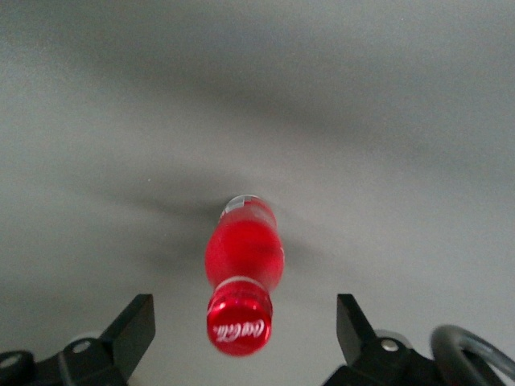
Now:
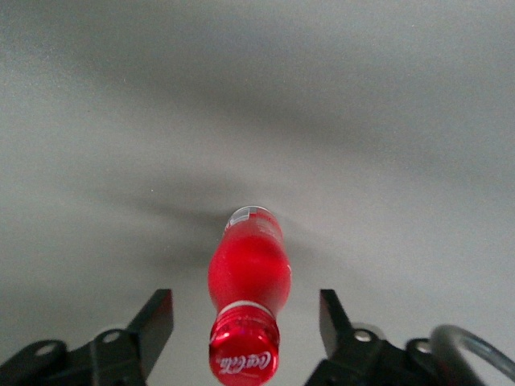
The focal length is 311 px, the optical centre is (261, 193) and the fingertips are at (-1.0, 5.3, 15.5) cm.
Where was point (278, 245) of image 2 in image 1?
[271, 229]
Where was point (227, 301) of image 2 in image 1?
[223, 277]
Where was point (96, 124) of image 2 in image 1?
[94, 115]
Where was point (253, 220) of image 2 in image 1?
[248, 207]
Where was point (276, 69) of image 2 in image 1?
[269, 61]
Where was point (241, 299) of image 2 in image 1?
[236, 275]
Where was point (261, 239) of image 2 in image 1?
[256, 223]
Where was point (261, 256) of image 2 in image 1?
[256, 239]
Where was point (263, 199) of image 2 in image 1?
[257, 189]
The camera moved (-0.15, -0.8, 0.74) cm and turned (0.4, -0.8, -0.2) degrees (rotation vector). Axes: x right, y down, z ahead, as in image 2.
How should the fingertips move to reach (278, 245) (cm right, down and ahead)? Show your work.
Match in image 1: (271, 229)
Lens distortion: small
Without the rotation = (271, 229) rotated by (-0.4, 0.8, 0.2) degrees = (275, 231)
Parallax in y = 231 - 245 = -14 px
Pixels from centre = 231 - 193 = 38 px
Depth = (focal length · move down - pixels from centre · move ahead) / parallax = (311 · (-0.8) - 38 · 0.74) / (-14) = (-248.8 - 28.12) / (-14) = -276.92 / (-14) = 19.8 cm
Right of the camera = (x - centre x) · depth / focal length = (278 - 261) · 19.8 / 311 = 1.1 cm
Down from the camera = (y - centre y) · depth / focal length = (245 - 193) · 19.8 / 311 = 3.3 cm
From the fingertips = (right, down, depth) - fingertips = (1.1, 3.3, 19.8) - (-1.0, 5.3, 15.5) = (2.1, -2.0, 4.3) cm
Between the fingers? no
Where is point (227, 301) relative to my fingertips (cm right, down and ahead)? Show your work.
Match in image 1: (223, 277)
Lens distortion: small
Without the rotation = (223, 277) rotated by (-0.4, 0.8, 0.2) degrees = (227, 279)
Parallax in y = 279 - 301 = -22 px
Pixels from centre = 279 - 193 = 86 px
Depth = (focal length · move down - pixels from centre · move ahead) / parallax = (311 · (-0.8) - 86 · 0.74) / (-22) = (-248.8 - 63.64) / (-22) = -312.44 / (-22) = 14.2 cm
Right of the camera = (x - centre x) · depth / focal length = (227 - 261) · 14.2 / 311 = -1.6 cm
Down from the camera = (y - centre y) · depth / focal length = (301 - 193) · 14.2 / 311 = 4.9 cm
From the fingertips = (right, down, depth) - fingertips = (-1.6, 4.9, 14.2) - (-1.0, 5.3, 15.5) = (-0.6, -0.4, -1.3) cm
Between the fingers? yes
